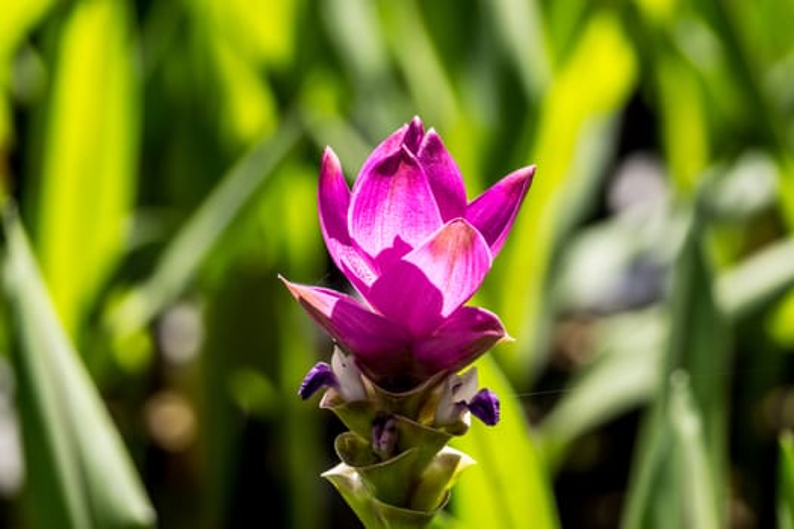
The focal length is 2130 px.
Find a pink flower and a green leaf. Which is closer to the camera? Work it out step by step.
Pink flower: pixel (412, 257), depth ≈ 44.3 cm
Green leaf: pixel (561, 177), depth ≈ 110.6 cm
Compare the depths: 44.3 < 110.6
Answer: pink flower
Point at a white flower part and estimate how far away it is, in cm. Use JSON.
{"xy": [455, 396], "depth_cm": 45.7}
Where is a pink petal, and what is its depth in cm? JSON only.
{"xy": [339, 224], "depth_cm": 46.2}
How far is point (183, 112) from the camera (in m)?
1.16
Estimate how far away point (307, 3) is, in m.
1.13
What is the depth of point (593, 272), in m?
1.16
